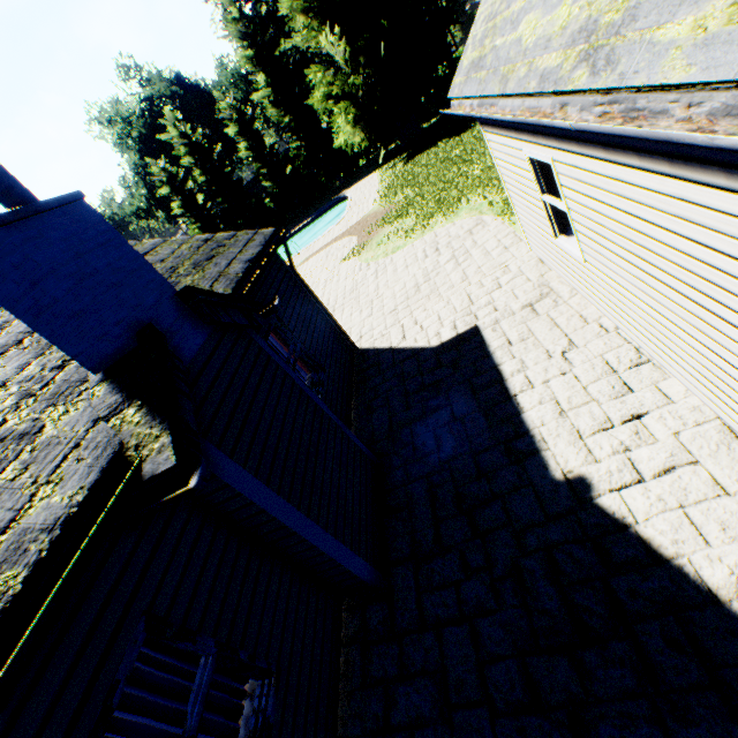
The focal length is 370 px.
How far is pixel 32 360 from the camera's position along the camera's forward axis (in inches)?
148

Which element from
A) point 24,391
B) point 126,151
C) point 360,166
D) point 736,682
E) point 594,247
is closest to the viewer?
point 736,682

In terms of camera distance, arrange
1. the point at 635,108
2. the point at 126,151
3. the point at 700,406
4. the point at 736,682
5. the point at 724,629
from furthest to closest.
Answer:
the point at 126,151 > the point at 700,406 > the point at 724,629 > the point at 736,682 > the point at 635,108

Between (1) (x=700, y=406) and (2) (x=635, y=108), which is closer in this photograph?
(2) (x=635, y=108)

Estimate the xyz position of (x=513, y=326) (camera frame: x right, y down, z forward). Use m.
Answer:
(2.66, -0.77, 6.78)

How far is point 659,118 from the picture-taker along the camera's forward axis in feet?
7.07

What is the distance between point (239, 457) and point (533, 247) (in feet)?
24.0

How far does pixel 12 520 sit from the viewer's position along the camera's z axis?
95.9 inches

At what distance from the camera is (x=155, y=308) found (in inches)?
140

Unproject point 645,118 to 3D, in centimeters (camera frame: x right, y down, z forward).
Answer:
(169, -154, 226)

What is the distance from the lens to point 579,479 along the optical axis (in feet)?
13.9

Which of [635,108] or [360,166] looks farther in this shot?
[360,166]

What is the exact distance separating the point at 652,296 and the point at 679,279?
71 centimetres

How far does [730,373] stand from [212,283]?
245 inches

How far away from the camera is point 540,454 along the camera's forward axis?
15.5 ft

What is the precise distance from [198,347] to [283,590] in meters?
2.81

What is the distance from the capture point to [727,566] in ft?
10.1

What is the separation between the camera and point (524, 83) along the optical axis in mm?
3758

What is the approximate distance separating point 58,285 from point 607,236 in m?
5.38

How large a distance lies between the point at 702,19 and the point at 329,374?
6665 millimetres

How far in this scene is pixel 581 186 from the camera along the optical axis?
13.7ft

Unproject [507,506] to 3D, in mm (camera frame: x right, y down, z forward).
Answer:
(1690, 1676, 4488)

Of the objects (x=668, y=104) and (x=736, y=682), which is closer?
(x=668, y=104)
